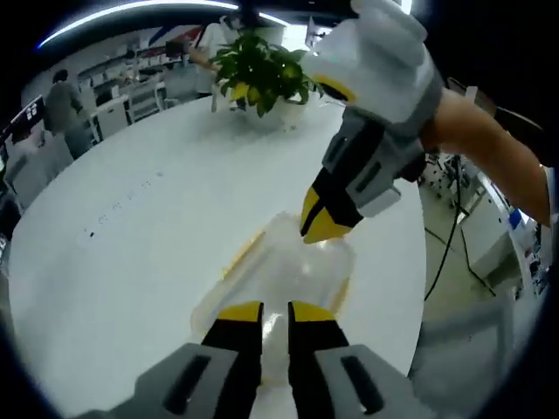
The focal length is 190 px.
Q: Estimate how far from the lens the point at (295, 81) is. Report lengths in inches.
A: ~16.0 in
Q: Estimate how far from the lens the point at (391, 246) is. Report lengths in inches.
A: ~11.8 in
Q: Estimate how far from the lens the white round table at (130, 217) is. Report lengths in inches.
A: ~10.5 in
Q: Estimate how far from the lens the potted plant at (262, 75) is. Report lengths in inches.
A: ~15.1 in
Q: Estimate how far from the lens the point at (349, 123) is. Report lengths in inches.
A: ~5.2 in
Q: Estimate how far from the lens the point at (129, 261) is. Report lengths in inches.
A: ~8.4 in
